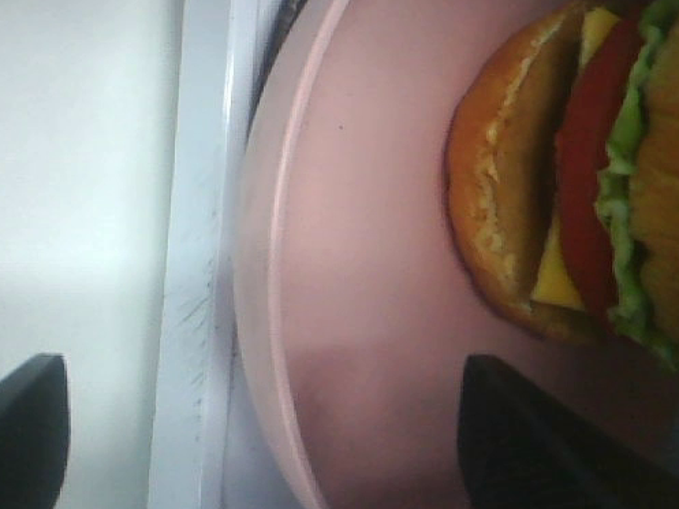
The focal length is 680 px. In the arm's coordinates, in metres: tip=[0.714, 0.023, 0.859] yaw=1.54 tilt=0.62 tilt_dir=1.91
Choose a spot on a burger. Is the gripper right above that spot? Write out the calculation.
Burger: pixel (597, 182)
Going straight down, the gripper lands at: (65, 281)
Gap right in the picture ≈ 0.099 m
Gap up in the picture ≈ 0.034 m
Picture right, in the arm's axes = (cos(yaw), sin(yaw)) = (cos(1.54), sin(1.54)) = (0.031, 1.000)
Picture up, in the arm's axes = (-sin(yaw), cos(yaw)) = (-1.000, 0.031)
Move = gap right × picture right + gap up × picture up = 0.099 × (0.031, 1.000) + 0.034 × (-1.000, 0.031) = (-0.031, 0.100) m
New position = tip + move = (0.714, 0.023) + (-0.031, 0.100) = (0.683, 0.123) m
Length of the move = √((-0.031)² + 0.100²) = 0.105 m
Lined up (within 0.02 m)? 0.105 ≥ 0.02, so no
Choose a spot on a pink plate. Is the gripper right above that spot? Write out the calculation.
Pink plate: pixel (376, 278)
Going straight down, the gripper lands at: (65, 281)
Gap right in the picture ≈ 0.075 m
Gap up in the picture ≈ 0.002 m
Picture right, in the arm's axes = (cos(yaw), sin(yaw)) = (cos(1.54), sin(1.54)) = (0.031, 1.000)
Picture up, in the arm's axes = (-sin(yaw), cos(yaw)) = (-1.000, 0.031)
Move = gap right × picture right + gap up × picture up = 0.075 × (0.031, 1.000) + 0.002 × (-1.000, 0.031) = (0.000, 0.075) m
New position = tip + move = (0.714, 0.023) + (0.000, 0.075) = (0.714, 0.098) m
Length of the move = √(0.000² + 0.075²) = 0.075 m
Lined up (within 0.02 m)? 0.075 ≥ 0.02, so no
